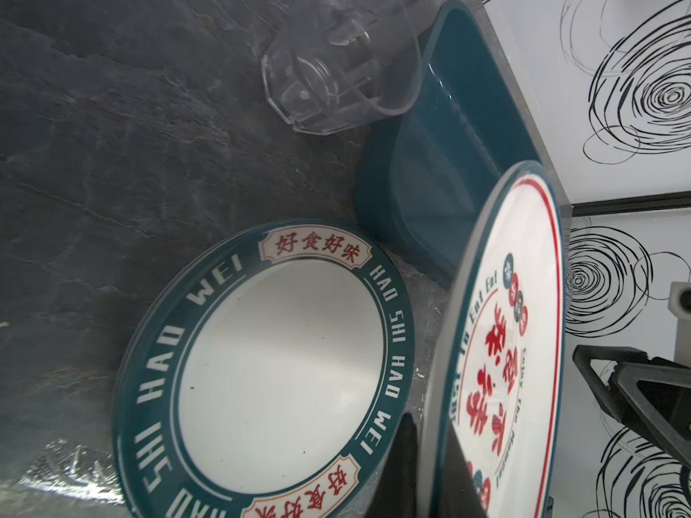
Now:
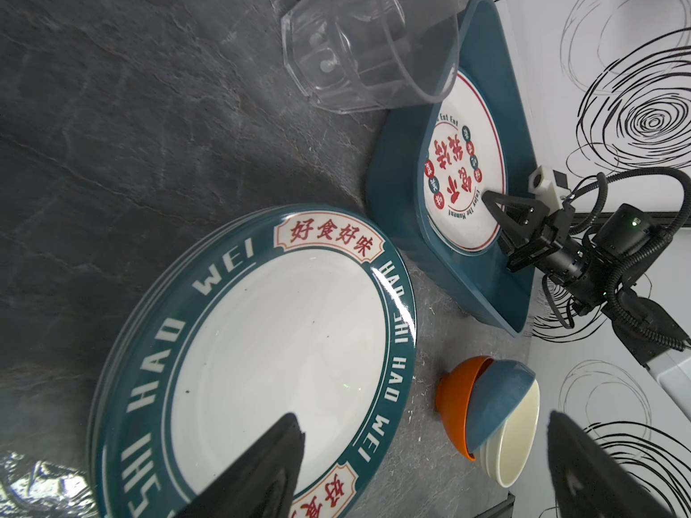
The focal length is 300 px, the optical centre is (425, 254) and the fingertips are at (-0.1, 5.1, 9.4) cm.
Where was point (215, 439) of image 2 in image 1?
[222, 426]
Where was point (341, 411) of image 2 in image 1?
[343, 406]
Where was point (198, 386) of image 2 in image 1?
[201, 383]
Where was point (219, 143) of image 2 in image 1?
[212, 175]
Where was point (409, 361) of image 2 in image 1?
[409, 359]
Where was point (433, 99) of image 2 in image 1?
[397, 112]
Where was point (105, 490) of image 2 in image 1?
[122, 467]
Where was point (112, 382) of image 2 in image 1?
[123, 379]
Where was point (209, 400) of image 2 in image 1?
[213, 394]
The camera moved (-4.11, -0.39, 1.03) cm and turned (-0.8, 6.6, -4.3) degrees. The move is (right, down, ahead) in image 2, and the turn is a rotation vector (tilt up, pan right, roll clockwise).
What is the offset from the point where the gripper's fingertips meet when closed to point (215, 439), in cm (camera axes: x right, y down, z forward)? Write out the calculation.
In image 1: (222, 426)
Lens distortion: small
With the camera's turn undone = (222, 426) rotated by (0.8, -6.6, 4.3) degrees = (155, 418)
Disparity in x = 155 - 215 = -60 px
Pixels from centre = 155 - 425 = -270 px
Depth = (focal length * move right - pixels from centre * move ahead) / disparity = (300 * (-4.11) - (-270) * 1.03) / (-60) = (-1233 - (-278.1)) / (-60) = -954.9 / (-60) = 15.9 cm
Right of the camera: about -11.2 cm
Down from the camera: about 9.2 cm
Offset = (right, down, depth) - fingertips = (-11.2, 9.2, 15.9) - (-0.1, 5.1, 9.4) = (-11.1, 4.1, 6.5) cm
Is that point where the fingertips would close? no
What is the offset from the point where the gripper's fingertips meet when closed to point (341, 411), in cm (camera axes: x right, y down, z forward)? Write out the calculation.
In image 1: (343, 406)
Lens distortion: small
With the camera's turn undone = (343, 406) rotated by (0.8, -6.6, 4.3) degrees = (294, 399)
Disparity in x = 294 - 341 = -47 px
Pixels from centre = 294 - 425 = -131 px
Depth = (focal length * move right - pixels from centre * move ahead) / disparity = (300 * (-4.11) - (-131) * 1.03) / (-47) = (-1233 - (-134.93)) / (-47) = -1098.07 / (-47) = 23.4 cm
Right of the camera: about -6.6 cm
Down from the camera: about 11.4 cm
Offset = (right, down, depth) - fingertips = (-6.6, 11.4, 23.4) - (-0.1, 5.1, 9.4) = (-6.5, 6.3, 14.0) cm
Is that point where the fingertips would close? no
